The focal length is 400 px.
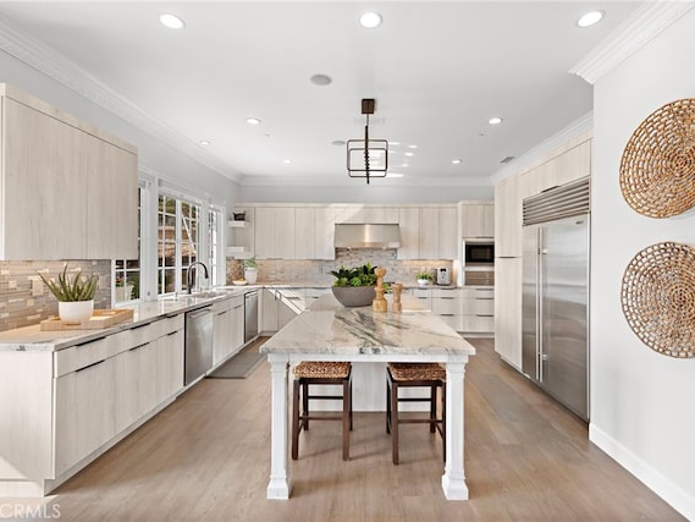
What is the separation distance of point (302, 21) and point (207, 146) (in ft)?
10.4

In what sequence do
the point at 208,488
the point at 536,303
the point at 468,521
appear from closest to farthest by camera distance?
the point at 468,521 → the point at 208,488 → the point at 536,303

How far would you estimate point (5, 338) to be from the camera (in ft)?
7.80

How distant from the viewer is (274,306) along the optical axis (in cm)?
671

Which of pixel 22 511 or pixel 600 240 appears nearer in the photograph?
pixel 22 511

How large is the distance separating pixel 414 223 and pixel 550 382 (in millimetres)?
3801

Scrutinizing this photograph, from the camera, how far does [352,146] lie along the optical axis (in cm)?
515

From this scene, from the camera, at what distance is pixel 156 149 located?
4.46 meters

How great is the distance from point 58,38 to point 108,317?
1.88 meters

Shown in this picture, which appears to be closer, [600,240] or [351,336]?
[351,336]

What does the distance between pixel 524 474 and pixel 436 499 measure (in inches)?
25.8

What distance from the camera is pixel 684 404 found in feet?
6.66

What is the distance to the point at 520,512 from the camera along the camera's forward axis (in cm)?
207

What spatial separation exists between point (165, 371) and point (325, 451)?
5.39 feet

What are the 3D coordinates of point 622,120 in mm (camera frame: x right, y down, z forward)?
(1809, -924, 2549)

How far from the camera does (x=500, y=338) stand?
5155 mm

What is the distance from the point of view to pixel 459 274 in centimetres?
671

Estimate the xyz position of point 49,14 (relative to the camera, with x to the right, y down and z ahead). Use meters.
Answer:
(-1.77, -1.47, 2.45)

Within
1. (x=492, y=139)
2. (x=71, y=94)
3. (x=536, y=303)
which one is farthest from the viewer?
(x=492, y=139)

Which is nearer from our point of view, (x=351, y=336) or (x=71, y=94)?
(x=351, y=336)

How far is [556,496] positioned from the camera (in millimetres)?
2207

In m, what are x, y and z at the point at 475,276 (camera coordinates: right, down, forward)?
(2.16, 0.27, 6.59)

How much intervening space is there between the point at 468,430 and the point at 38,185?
338cm
